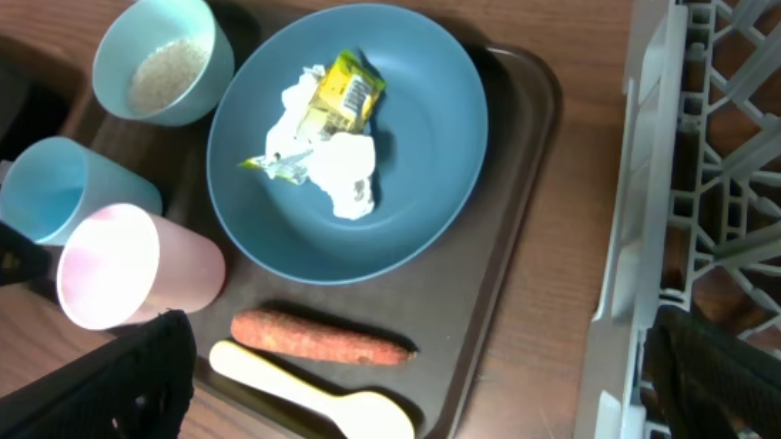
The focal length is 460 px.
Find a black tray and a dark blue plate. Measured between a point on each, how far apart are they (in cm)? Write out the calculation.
Black tray: pixel (426, 302), depth ≈ 31.5 cm
Dark blue plate: pixel (322, 248), depth ≈ 33.2 cm
Gap in the image plane ≈ 8.2 cm
Depth gap = 33.2 - 31.5 = 1.7 cm
Distance = √(gap in the image plane² + depth gap²) = √(8.2² + 1.7²) = 8.4 cm
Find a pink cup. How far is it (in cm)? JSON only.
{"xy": [141, 268], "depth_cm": 28.4}
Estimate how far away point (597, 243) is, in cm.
30.2
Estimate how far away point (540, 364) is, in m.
0.290
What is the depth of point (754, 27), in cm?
30.7
